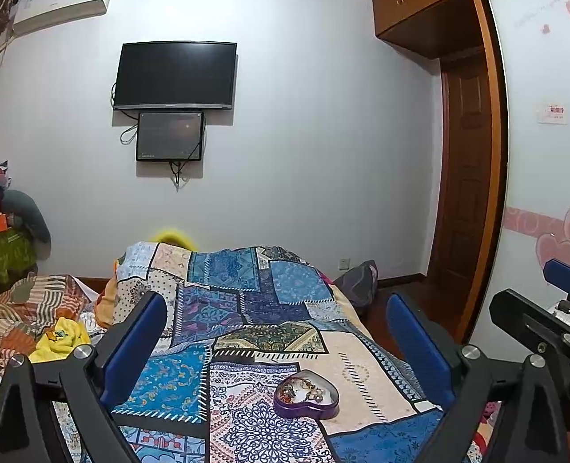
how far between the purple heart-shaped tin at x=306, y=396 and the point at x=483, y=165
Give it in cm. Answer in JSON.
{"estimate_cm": 198}
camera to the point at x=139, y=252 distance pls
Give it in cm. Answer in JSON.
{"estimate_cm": 87}
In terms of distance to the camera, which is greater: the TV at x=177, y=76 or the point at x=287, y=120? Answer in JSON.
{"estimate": "point at x=287, y=120"}
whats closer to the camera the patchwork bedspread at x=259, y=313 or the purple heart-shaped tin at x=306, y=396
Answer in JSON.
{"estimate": "purple heart-shaped tin"}
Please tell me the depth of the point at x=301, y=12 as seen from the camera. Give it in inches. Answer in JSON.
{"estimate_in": 58}
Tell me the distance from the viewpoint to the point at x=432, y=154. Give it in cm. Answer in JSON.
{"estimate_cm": 205}
